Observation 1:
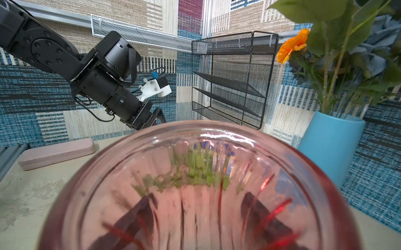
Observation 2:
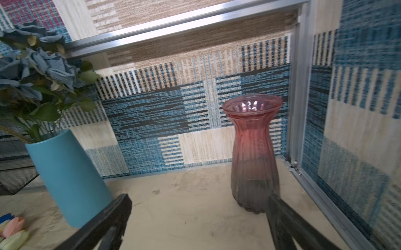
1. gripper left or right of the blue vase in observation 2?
Right
